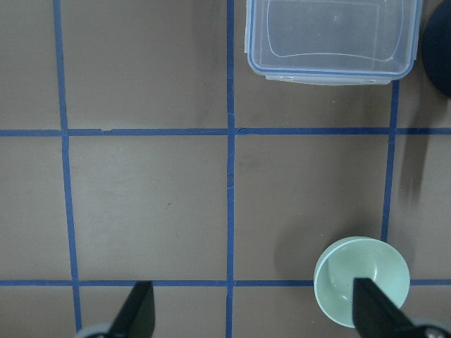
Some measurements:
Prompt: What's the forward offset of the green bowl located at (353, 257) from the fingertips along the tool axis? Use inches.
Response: 13.1 in

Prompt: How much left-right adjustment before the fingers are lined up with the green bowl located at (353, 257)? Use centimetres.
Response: 17.9 cm right

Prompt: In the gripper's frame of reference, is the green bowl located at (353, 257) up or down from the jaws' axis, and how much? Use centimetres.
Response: 11.1 cm down

